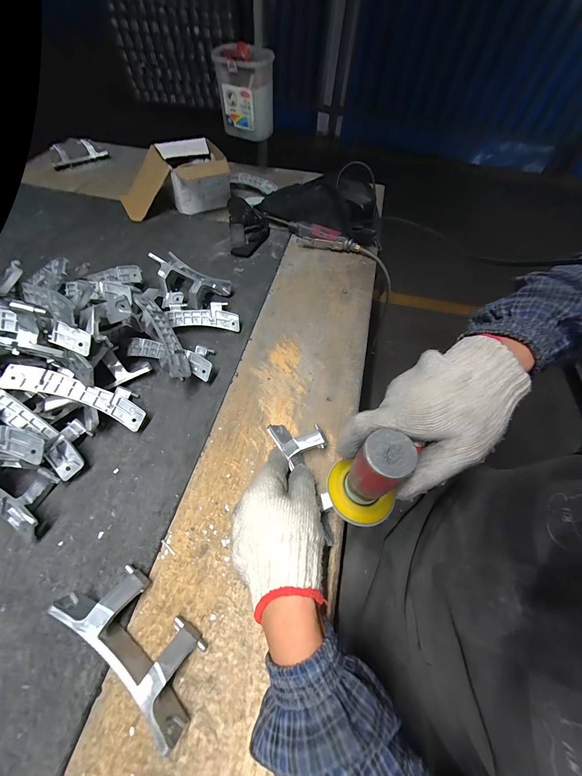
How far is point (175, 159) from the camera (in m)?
0.63
